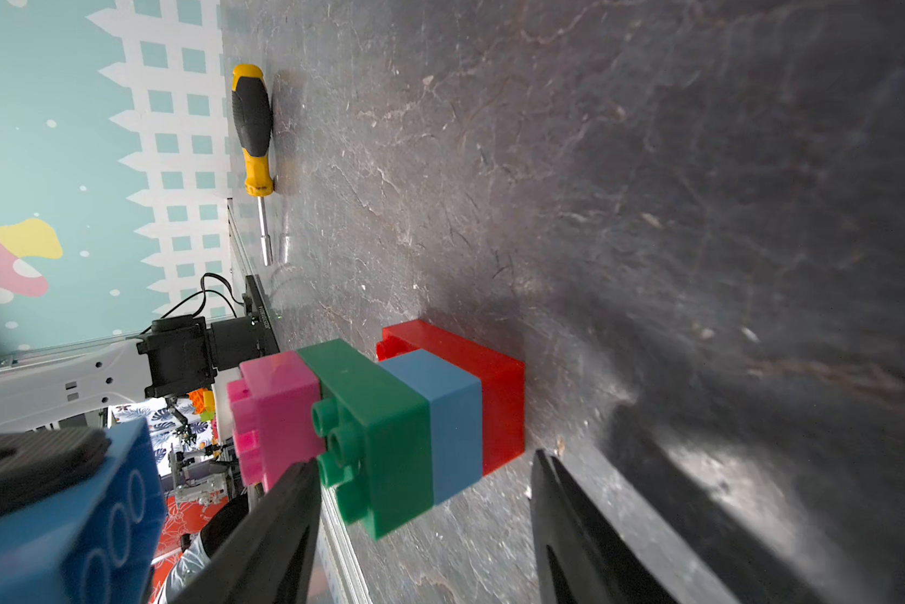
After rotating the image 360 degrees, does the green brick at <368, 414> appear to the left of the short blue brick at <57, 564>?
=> no
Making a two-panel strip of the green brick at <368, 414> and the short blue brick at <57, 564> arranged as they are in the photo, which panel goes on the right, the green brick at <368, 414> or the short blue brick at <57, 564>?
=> the green brick
